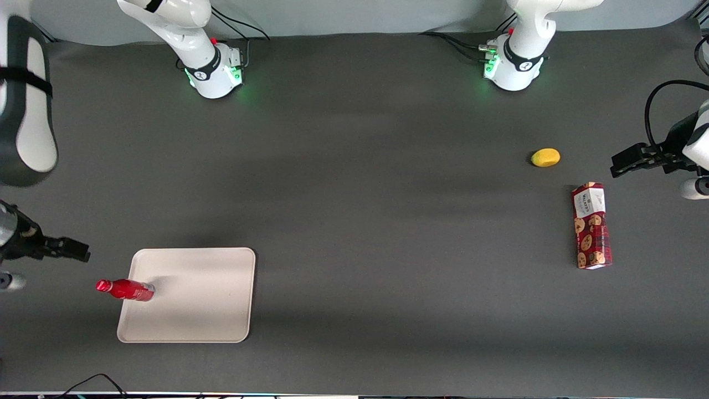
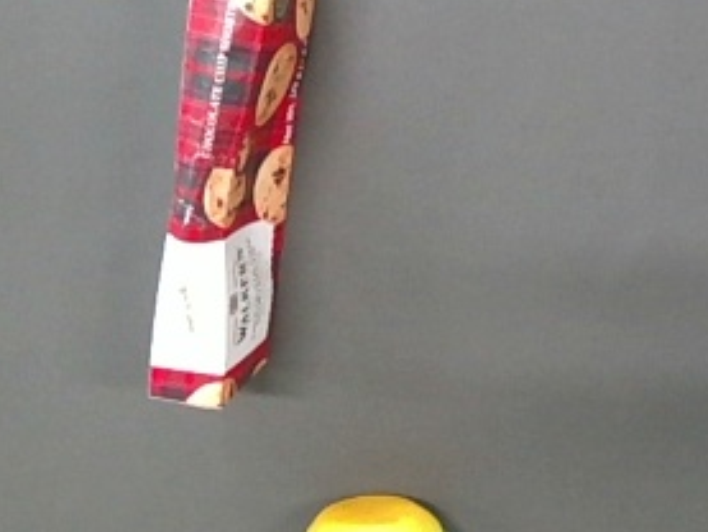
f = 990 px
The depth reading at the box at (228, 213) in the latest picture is 50.8 cm.
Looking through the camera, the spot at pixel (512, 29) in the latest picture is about 53.6 cm away.
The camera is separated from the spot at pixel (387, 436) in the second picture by 60.3 cm.
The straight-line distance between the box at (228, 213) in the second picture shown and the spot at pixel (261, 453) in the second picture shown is 17.6 cm.
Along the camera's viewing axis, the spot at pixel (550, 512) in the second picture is 60.3 cm out.
